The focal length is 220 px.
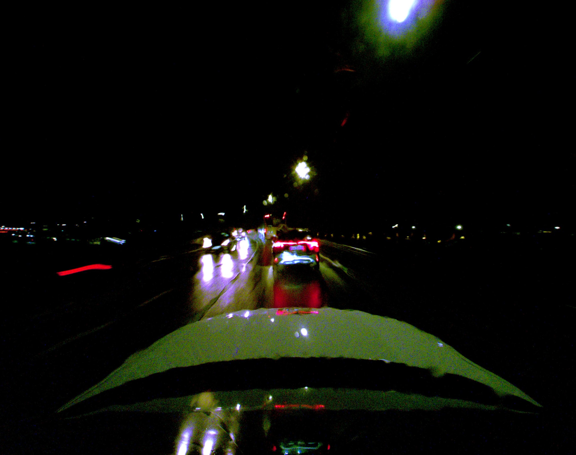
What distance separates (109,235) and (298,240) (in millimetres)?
11953

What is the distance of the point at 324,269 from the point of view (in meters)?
7.31

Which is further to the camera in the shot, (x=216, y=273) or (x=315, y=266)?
(x=216, y=273)

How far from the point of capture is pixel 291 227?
7020 mm

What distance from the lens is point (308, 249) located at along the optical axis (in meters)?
6.96

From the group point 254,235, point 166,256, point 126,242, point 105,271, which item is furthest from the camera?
point 254,235

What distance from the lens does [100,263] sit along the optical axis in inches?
181

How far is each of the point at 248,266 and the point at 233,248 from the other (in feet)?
25.7

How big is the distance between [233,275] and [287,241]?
206 cm

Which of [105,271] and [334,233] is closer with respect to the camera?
[105,271]

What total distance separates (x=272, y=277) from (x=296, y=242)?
1.31 metres

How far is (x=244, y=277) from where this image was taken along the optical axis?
6721 millimetres

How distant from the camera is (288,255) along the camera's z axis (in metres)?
6.92

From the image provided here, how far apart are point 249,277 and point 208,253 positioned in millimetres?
8712

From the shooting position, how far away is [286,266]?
683 cm

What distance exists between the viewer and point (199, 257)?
1189 centimetres

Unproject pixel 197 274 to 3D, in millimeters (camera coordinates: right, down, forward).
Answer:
(-3219, 1621, 7364)

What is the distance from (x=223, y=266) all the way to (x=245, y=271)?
1467 mm

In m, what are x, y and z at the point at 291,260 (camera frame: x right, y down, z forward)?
(-0.02, 1.06, 6.82)

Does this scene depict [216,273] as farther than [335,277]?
Yes

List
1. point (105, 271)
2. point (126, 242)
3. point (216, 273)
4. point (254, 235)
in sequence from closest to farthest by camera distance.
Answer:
1. point (105, 271)
2. point (216, 273)
3. point (126, 242)
4. point (254, 235)

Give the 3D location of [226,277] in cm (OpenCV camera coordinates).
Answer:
(-206, 160, 679)

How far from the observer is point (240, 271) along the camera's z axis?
7.71 m
